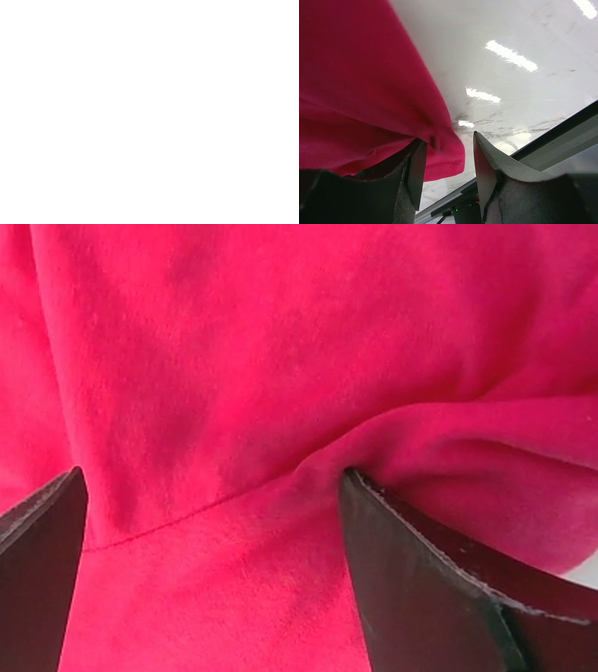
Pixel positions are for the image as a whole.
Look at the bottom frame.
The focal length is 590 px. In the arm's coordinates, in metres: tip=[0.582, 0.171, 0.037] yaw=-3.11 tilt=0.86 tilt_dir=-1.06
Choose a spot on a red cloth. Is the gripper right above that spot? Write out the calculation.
Red cloth: pixel (238, 268)
Going straight down, the gripper lands at: (218, 483)
Gap right in the image ≈ 0.005 m
Gap up in the image ≈ 0.055 m
Image right, in the arm's axes = (cos(yaw), sin(yaw)) = (cos(-3.11), sin(-3.11)) = (-1.000, -0.032)
Image up, in the arm's axes = (-sin(yaw), cos(yaw)) = (0.032, -1.000)
Move = gap right × image right + gap up × image up = 0.005 × (-1.000, -0.032) + 0.055 × (0.032, -1.000) = (-0.003, -0.055) m
Target = tip + move = (0.582, 0.171) + (-0.003, -0.055) = (0.579, 0.116) m
Length of the move = √((-0.003)² + (-0.055)²) = 0.055 m
Lined up (within 0.02 m)? 0.055 ≥ 0.02, so no
